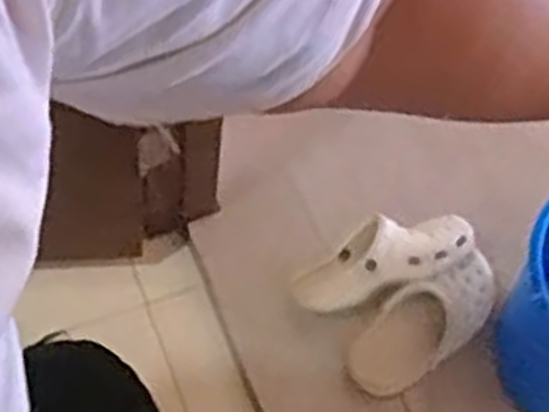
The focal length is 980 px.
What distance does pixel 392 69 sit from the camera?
0.379 metres

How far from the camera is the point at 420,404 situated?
4.118 feet

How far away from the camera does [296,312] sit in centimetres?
131.2

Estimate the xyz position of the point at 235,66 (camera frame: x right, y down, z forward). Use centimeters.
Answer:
(-1.2, -4.2, 29.0)

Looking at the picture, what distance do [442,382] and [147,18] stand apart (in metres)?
1.078

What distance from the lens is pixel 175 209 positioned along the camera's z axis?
1369 mm

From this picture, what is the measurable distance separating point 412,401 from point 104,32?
3.552ft

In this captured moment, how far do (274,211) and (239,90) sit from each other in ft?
3.567

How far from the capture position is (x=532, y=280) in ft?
3.854

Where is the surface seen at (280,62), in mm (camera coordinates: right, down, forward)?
(2, -44, 295)

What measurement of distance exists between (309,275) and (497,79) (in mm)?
937

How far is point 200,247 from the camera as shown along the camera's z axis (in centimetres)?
135.7

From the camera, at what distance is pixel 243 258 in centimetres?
134.7

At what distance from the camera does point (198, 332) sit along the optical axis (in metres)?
1.331

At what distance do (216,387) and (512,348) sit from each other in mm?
385

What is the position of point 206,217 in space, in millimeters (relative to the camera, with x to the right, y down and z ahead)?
(-95, 16, 1364)

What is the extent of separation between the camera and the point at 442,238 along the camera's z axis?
128.5 cm
